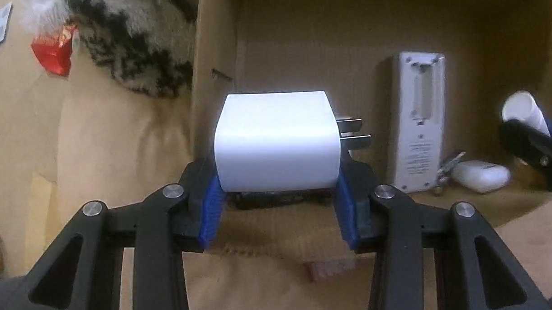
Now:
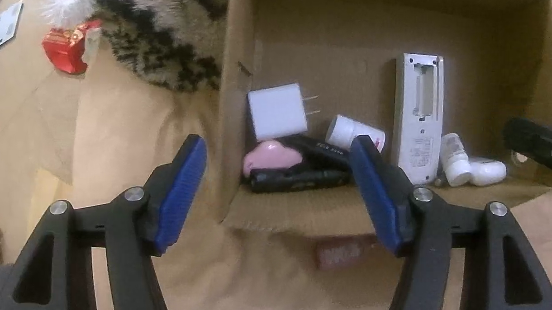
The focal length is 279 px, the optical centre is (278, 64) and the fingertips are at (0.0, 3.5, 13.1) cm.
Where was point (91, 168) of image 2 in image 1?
[76, 179]
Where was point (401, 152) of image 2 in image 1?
[398, 159]
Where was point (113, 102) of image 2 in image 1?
[95, 110]
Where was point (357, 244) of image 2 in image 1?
[352, 257]
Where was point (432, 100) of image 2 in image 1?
[431, 103]
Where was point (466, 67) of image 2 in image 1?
[467, 65]
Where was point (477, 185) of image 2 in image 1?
[478, 192]
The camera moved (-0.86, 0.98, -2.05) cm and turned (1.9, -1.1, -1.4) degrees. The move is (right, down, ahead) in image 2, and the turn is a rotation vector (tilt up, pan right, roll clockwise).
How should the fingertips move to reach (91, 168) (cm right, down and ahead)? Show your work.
Match in image 1: (76, 179)
Lens distortion: too large to triangulate
Depth by eye ≈ 22.3 cm
Right of the camera ≈ -19.1 cm
Down from the camera ≈ 10.6 cm
Offset = (right, down, depth) - fingertips = (-19.1, 10.6, 22.3) - (0.0, 3.5, 13.1) = (-19.1, 7.1, 9.2) cm
Between the fingers? no
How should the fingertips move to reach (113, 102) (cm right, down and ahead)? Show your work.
Match in image 1: (95, 110)
Lens distortion: too large to triangulate
Depth by eye ≈ 25.8 cm
Right of the camera ≈ -17.5 cm
Down from the camera ≈ 4.0 cm
Offset = (right, down, depth) - fingertips = (-17.5, 4.0, 25.8) - (0.0, 3.5, 13.1) = (-17.5, 0.5, 12.7) cm
Between the fingers? no
